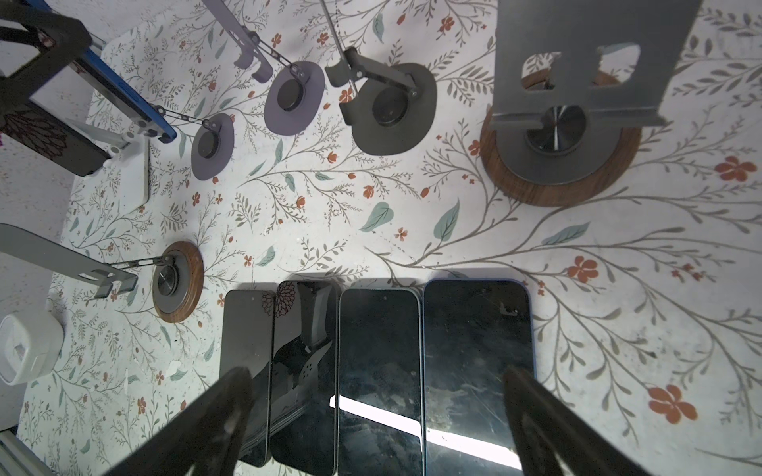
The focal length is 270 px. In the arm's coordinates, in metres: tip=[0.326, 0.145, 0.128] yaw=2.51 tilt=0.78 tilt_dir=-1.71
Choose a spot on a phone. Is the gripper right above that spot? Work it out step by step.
Phone: at (379, 397)
Spot straight below the gripper: (442, 339)
Offset right in the image ≈ -0.051 m
Offset up in the image ≈ -0.044 m
Image right, in the arm's axes = (cos(yaw), sin(yaw)) = (cos(2.51), sin(2.51)) = (-0.807, 0.590)
Image up, in the arm's axes = (-sin(yaw), cos(yaw)) = (-0.590, -0.807)
Move = offset right · image right + offset up · image up = -0.051 · (-0.807, 0.590) + (-0.044) · (-0.590, -0.807) = (0.067, 0.005) m
Goal = tip + move = (0.326, 0.145) + (0.067, 0.005) = (0.393, 0.150) m
Length of the move = √(0.067² + 0.005²) = 0.067 m
Lined up (within 0.02 m)? 0.067 ≥ 0.02, so no
